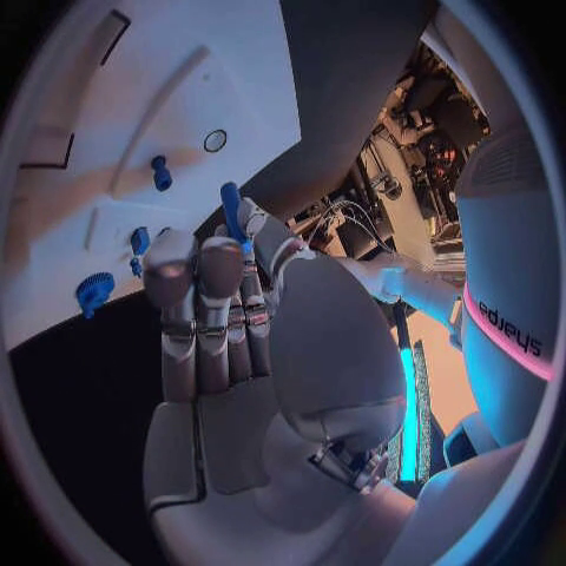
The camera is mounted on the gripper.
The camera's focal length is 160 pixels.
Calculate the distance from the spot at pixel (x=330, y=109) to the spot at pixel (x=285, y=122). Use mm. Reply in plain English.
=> Somewhere around 71mm.
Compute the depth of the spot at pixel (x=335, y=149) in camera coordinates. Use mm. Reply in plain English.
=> Roughly 269mm.
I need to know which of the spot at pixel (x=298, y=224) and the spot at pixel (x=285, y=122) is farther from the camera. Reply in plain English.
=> It would be the spot at pixel (x=298, y=224).
